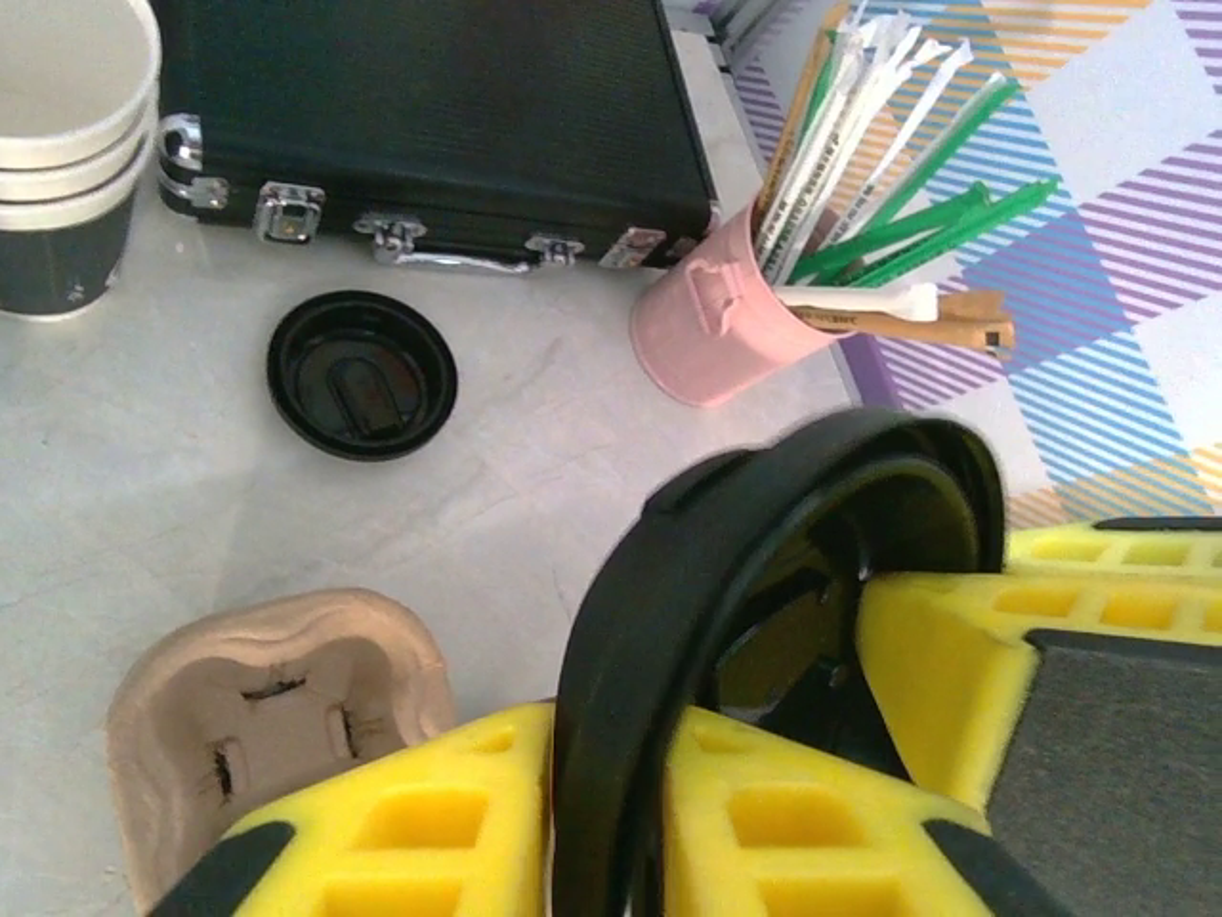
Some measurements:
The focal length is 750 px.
Operator: The black lid at column 363, row 377 less wide than 13 cm? Write 1 for yes and 0 for no.
Robot: 1
Operator: Could you tell me how far apart the black lid at column 363, row 377 and the hard black case at column 503, row 134 really are in centimeters? No need to be exact.
Robot: 15
